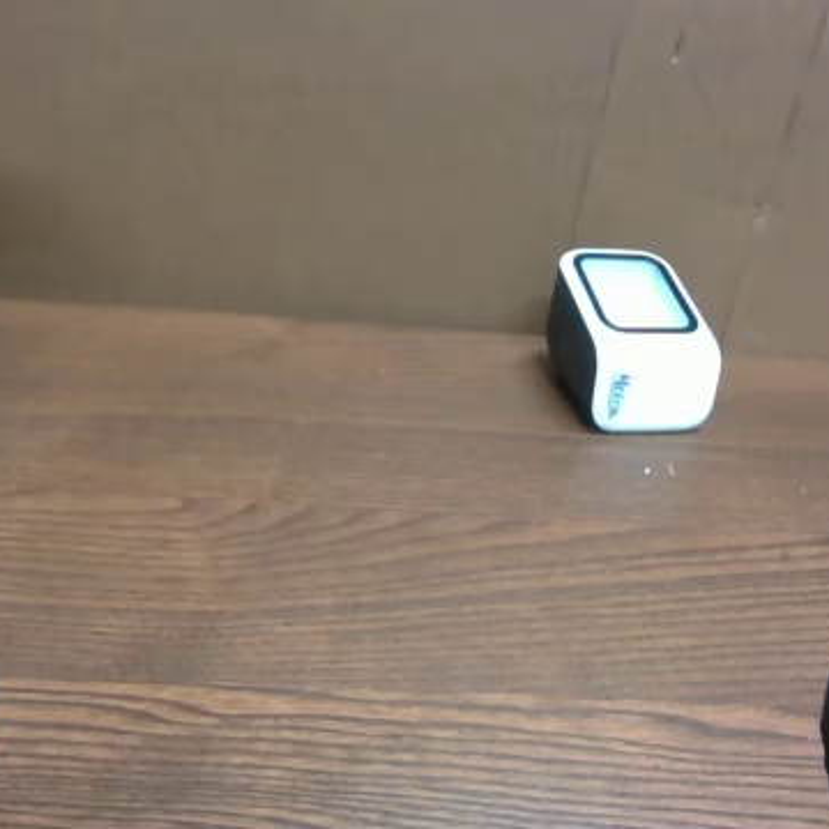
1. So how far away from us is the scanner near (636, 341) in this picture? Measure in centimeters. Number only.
47.7
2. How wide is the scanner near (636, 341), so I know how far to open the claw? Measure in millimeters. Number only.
120
